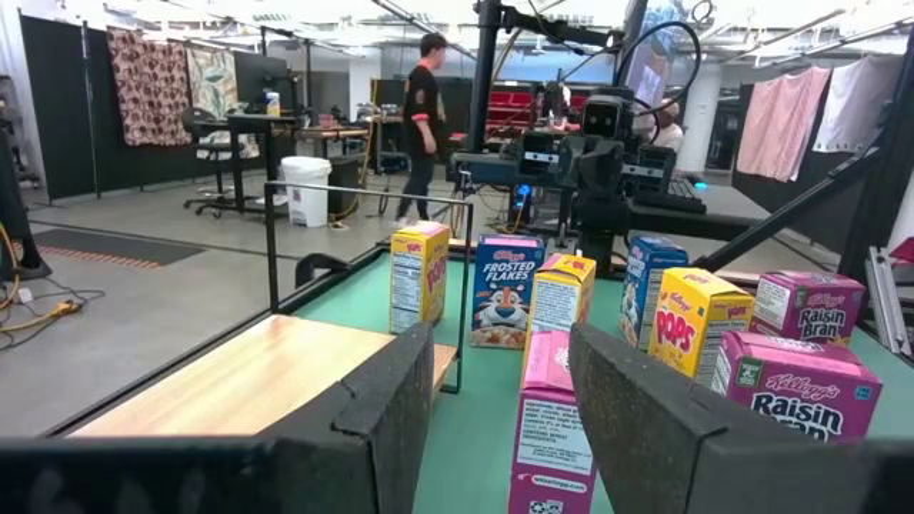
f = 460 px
<question>Along the horizontal axis, is the end effector left of the pink Raisin Bran box near x=807, y=301? (yes/no)</question>
<answer>yes</answer>
<question>I need the pink Raisin Bran box near x=807, y=301 at the blue box near x=654, y=254. Do I move it left or right in the picture?</question>
<answer>left</answer>
